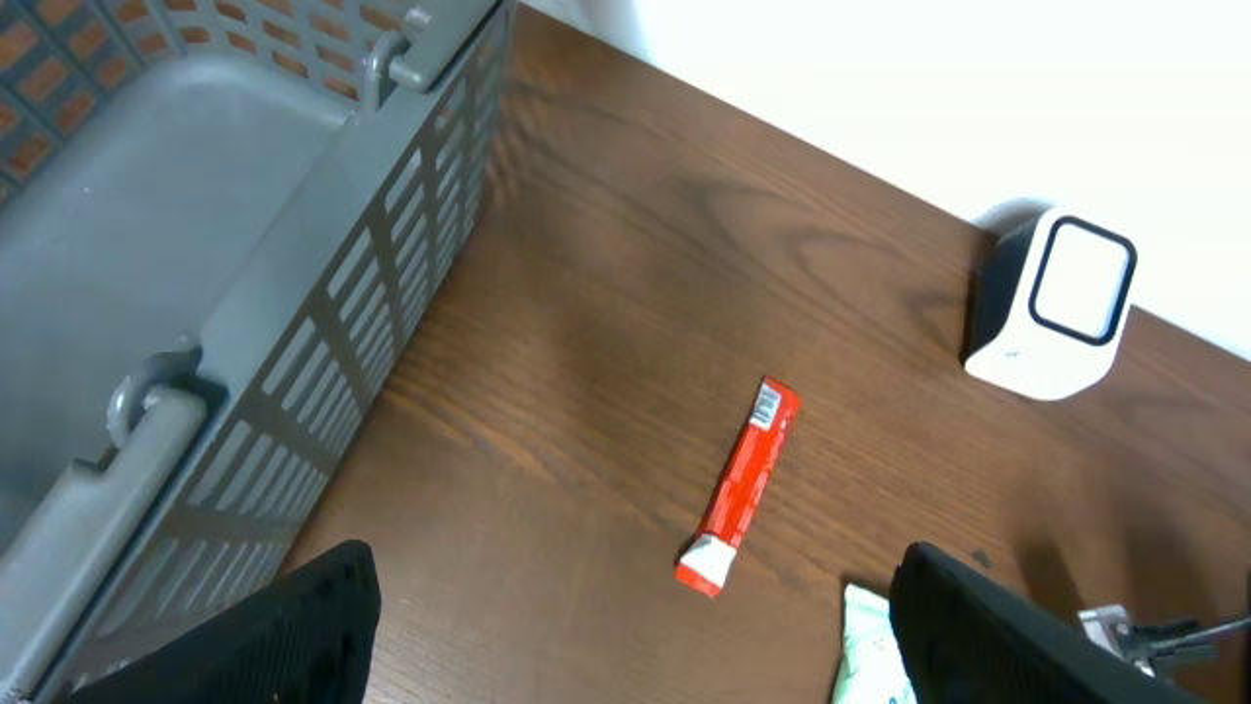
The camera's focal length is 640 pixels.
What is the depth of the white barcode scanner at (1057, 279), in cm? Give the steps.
True size ≈ 13.8 cm
Edges: (1025, 394), (1076, 215)
Size in the image = √((1076 - 1025)² + (394 - 215)²) = 186 px
Depth = focal length × true size / size in the image = 640 × 13.8 / 186 = 47.5 cm
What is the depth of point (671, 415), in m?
0.443
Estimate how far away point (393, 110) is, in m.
0.165
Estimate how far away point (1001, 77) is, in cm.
43.6
